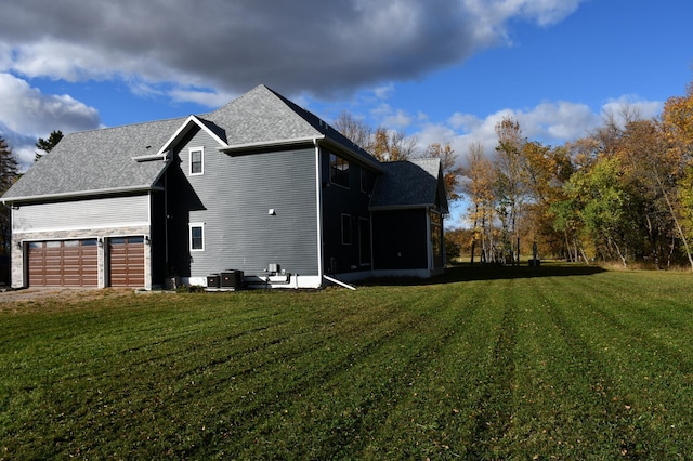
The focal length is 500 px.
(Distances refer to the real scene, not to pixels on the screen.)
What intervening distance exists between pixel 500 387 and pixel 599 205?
30.3 metres

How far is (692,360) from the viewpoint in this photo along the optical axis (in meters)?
6.29

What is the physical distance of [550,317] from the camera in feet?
32.3

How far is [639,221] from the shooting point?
1319 inches

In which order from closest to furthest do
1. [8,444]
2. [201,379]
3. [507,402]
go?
[8,444], [507,402], [201,379]

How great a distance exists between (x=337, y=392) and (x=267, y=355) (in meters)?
1.99

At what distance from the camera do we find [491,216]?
40.2m

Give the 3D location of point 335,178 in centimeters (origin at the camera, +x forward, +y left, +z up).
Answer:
(1938, 44, 202)

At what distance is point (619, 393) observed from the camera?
5.05 metres

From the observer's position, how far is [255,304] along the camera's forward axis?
13.1 m

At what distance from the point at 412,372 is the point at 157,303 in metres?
10.1

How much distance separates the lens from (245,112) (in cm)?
1991

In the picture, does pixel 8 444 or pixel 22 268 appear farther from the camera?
pixel 22 268

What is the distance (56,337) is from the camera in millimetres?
8797

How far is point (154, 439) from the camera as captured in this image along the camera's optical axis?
4070mm

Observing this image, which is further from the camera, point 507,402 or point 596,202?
point 596,202

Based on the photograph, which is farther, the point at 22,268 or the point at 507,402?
the point at 22,268

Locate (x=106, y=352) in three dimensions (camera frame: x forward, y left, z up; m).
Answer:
(7.38, 3.51, -1.78)

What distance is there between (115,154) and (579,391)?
20879 millimetres

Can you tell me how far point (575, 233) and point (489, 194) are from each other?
6953 mm

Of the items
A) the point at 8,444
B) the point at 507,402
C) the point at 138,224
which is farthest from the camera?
the point at 138,224

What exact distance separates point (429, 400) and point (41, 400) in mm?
3917

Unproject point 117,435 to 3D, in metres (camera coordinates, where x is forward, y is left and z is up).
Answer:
(4.17, 1.90, -1.70)
